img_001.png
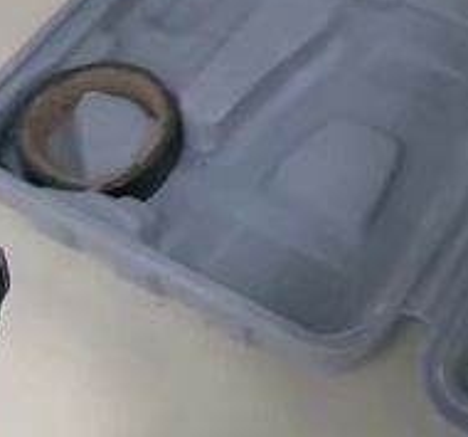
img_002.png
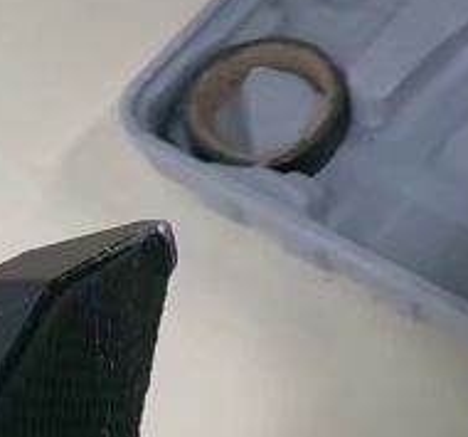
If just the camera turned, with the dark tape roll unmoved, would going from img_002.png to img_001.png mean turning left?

no

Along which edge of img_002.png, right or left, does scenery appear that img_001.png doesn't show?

left

